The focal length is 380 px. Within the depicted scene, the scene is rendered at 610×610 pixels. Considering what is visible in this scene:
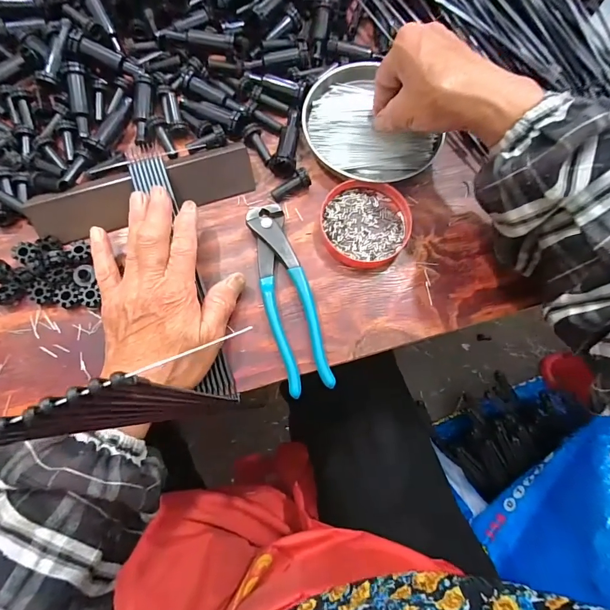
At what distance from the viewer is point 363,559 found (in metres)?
0.392

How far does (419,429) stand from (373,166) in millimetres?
313

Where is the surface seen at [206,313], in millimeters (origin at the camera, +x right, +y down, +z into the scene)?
(-75, 7, 287)

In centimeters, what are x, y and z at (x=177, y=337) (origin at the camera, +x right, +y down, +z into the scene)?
(-9.1, 2.3, 27.0)

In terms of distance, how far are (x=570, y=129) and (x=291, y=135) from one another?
0.223 meters

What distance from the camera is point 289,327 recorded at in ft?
1.053

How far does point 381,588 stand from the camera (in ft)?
0.871

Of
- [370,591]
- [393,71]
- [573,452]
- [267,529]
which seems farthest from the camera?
[573,452]

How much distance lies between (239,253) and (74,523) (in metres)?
0.223

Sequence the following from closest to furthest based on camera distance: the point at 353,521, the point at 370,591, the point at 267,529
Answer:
the point at 370,591, the point at 353,521, the point at 267,529

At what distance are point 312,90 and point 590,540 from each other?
85.6 centimetres

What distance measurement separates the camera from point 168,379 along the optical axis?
0.270 metres

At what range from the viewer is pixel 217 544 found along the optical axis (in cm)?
46.0

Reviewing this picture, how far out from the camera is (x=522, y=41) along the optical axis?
0.381 m

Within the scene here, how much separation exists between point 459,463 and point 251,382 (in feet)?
2.704

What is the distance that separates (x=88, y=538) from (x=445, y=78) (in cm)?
38.1

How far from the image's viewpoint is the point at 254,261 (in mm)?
335

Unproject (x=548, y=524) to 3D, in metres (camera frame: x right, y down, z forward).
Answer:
(0.469, 0.424, 0.728)

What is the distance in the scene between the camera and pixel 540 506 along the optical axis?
0.750 meters

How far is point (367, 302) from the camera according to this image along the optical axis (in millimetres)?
327

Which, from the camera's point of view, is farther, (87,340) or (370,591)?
(87,340)

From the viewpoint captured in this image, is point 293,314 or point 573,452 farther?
point 573,452

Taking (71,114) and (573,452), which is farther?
(573,452)
